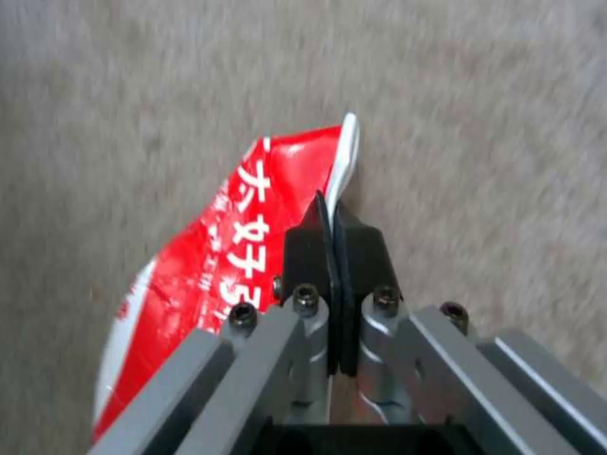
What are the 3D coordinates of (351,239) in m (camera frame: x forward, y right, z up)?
(0.114, 0.018, -0.004)

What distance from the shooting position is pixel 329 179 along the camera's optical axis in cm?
14.9

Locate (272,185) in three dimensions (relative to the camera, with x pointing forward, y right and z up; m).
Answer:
(0.153, -0.015, 0.015)

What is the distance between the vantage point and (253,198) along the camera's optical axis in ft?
0.498

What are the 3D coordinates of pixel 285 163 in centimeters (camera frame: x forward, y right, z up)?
(15.4, -0.9, 2.4)

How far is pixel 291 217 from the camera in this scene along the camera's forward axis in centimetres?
14.9

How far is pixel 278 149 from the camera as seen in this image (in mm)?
157

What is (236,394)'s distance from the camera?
62 mm

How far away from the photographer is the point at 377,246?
4.39 inches

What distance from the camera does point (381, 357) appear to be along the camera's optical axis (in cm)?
9.1

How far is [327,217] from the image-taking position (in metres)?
0.132

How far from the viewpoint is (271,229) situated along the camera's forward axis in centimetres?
14.8

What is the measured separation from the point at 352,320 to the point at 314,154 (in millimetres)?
76
